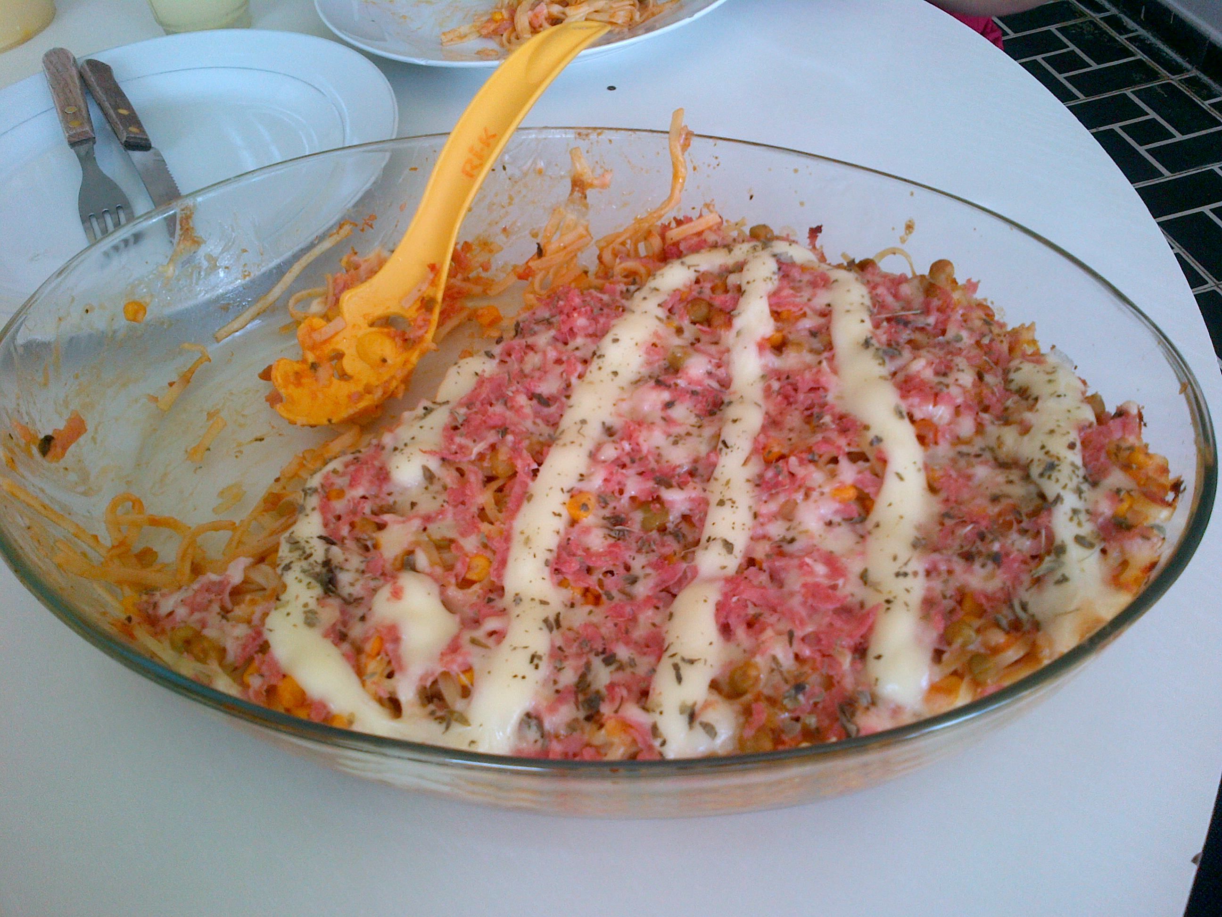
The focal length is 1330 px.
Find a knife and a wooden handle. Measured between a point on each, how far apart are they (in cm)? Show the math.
Knife: pixel (130, 132), depth ~ 70.9 cm
Wooden handle: pixel (69, 95), depth ~ 72.6 cm
Gap in the image plane ~ 4.6 cm
Depth gap = 72.6 - 70.9 = 1.7 cm
Distance = sqrt(gap in the image plane**2 + depth gap**2) = sqrt(4.6**2 + 1.7**2) = 4.9 cm
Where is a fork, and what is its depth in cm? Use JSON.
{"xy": [82, 138], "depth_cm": 70.8}
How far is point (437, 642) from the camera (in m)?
0.519
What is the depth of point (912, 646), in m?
0.502
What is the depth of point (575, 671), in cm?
51.7
